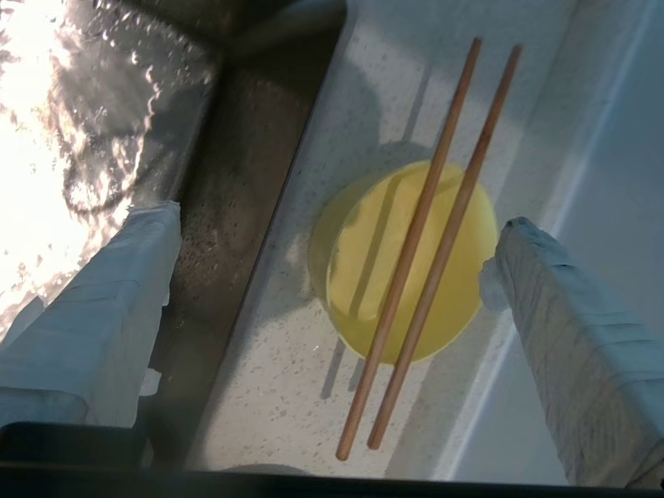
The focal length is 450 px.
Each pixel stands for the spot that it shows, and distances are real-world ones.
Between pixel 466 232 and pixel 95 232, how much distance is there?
353mm

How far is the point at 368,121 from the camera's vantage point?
290 mm

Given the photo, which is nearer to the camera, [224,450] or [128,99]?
[224,450]

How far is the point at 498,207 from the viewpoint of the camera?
350 millimetres

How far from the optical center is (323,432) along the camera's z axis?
0.327 meters

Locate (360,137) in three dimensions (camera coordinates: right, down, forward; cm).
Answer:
(1.7, -7.2, 29.0)

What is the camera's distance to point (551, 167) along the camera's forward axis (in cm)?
33.4

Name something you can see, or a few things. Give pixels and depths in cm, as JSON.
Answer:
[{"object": "counter", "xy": [268, 373], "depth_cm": 30.8}, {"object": "pale yellow bowl", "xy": [463, 277], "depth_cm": 30.1}]

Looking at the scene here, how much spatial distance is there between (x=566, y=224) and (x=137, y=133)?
38.7 centimetres

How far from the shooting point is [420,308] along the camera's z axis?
282 mm

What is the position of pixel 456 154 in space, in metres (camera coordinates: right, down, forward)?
(0.087, -0.067, 0.324)

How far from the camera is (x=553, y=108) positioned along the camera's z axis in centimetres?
33.9

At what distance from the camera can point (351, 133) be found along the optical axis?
11.32 inches

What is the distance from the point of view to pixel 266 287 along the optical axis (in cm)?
29.4

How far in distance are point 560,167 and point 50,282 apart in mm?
468

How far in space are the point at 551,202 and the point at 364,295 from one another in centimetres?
15.8

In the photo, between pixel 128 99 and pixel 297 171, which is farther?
pixel 128 99
